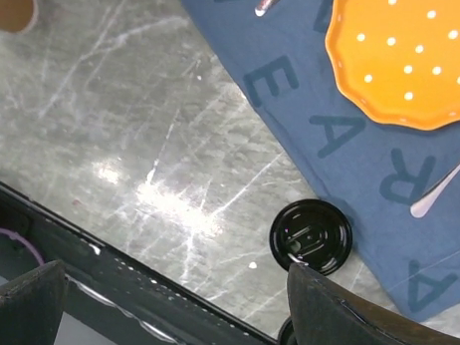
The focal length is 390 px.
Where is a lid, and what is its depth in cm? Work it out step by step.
Pixel: (311, 231)
Edges: (270, 231), (351, 240)
Apparent span = sqrt((351 - 270)^2 + (240 - 231)^2) = 81 px
True span: about 8.8 cm
Distance from the camera = focal length * true span / apparent span = 390 * 8.8 / 81 = 42.4 cm
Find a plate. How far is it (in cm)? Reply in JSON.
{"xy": [414, 52], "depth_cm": 40.4}
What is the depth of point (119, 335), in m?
0.567
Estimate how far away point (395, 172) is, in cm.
43.0
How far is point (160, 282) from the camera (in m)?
0.543
